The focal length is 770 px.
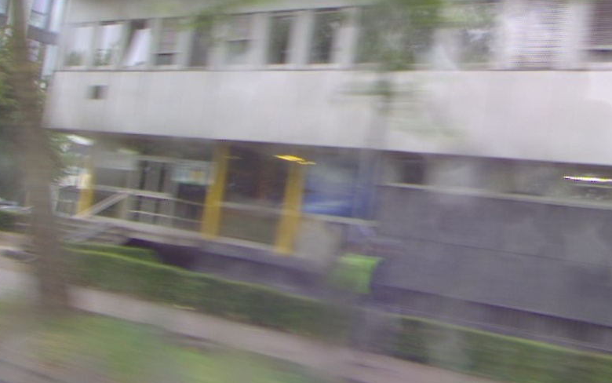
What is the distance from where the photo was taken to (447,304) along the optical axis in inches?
721

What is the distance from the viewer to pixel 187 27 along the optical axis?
9.68 m

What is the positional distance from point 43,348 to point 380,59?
4.28 m

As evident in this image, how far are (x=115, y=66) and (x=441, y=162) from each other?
39.6ft

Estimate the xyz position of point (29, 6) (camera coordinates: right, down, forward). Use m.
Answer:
(-2.88, -1.86, 8.83)

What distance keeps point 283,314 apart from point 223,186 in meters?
9.90

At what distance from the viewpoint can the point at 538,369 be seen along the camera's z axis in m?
10.5

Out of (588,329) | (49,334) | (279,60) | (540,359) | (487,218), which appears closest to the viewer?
(49,334)

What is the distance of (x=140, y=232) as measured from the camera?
22.6 m

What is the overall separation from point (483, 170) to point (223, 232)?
8426 millimetres

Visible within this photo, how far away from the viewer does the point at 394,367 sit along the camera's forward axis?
10566 millimetres

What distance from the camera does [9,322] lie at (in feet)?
28.6

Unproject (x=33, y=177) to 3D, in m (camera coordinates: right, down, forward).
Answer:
(-2.94, -0.12, 8.97)

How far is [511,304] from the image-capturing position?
16.2 m

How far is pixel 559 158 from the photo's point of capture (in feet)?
50.7

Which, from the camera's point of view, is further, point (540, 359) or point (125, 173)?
point (125, 173)

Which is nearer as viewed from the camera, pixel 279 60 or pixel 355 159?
pixel 355 159

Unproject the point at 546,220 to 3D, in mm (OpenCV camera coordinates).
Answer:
(5107, 591, 15942)

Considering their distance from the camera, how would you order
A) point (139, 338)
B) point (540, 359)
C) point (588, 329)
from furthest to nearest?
point (588, 329) > point (540, 359) > point (139, 338)

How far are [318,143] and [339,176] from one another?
3.56 feet

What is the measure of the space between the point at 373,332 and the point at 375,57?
14.5ft

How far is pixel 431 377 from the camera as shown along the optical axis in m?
10.2
